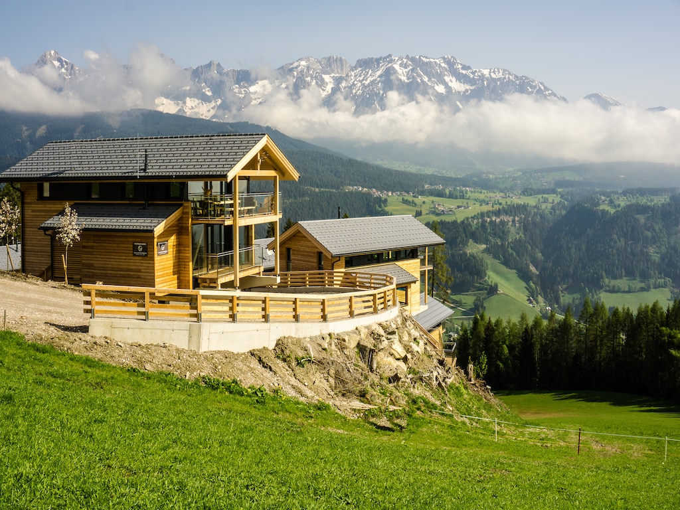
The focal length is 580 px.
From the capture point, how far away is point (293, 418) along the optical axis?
16500 mm

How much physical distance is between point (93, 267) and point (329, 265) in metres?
15.1

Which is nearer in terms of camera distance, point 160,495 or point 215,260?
point 160,495

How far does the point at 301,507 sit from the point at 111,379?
7828 mm

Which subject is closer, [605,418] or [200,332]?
[200,332]

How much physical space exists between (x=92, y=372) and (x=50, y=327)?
4.22 meters

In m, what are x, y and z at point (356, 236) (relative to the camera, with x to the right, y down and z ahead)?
(1.12, -1.26, 40.31)

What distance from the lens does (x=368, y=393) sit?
68.3 ft

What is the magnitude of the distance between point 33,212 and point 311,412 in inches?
870

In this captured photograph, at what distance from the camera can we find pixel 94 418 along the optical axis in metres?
11.9

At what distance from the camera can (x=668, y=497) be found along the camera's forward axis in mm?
15797

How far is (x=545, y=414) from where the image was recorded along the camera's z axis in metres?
51.2

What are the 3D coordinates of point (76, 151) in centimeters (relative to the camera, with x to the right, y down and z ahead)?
(-1475, -582, 3272)

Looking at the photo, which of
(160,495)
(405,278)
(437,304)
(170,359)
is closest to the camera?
(160,495)

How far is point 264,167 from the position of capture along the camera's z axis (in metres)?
33.7

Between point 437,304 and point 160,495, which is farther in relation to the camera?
point 437,304

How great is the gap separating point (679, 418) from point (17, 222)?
5437cm

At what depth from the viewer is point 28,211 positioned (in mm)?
31578

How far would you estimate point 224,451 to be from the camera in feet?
38.3

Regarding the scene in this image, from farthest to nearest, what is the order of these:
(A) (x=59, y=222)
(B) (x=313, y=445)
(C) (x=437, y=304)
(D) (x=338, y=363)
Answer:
(C) (x=437, y=304) → (A) (x=59, y=222) → (D) (x=338, y=363) → (B) (x=313, y=445)

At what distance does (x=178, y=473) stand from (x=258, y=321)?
33.6 feet

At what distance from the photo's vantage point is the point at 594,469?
18.5 metres

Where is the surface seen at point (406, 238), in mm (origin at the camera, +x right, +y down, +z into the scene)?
(4924, -1249, 43094)
